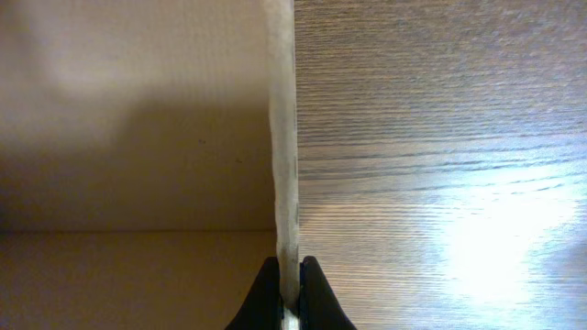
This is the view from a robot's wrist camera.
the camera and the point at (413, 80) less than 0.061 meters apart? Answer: No
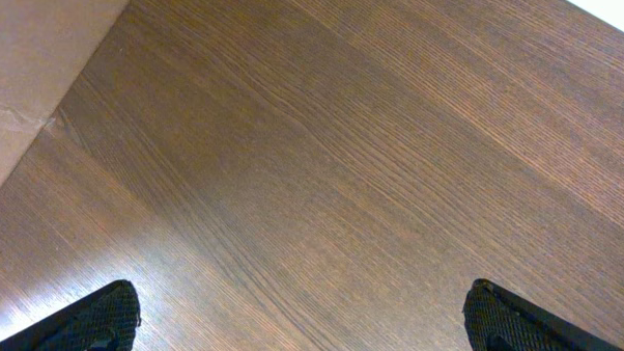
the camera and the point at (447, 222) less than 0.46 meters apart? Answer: Yes
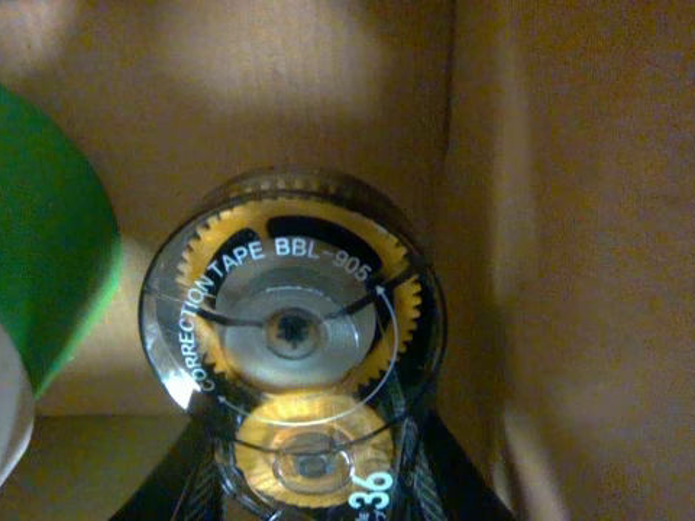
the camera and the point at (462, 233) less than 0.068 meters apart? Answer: No
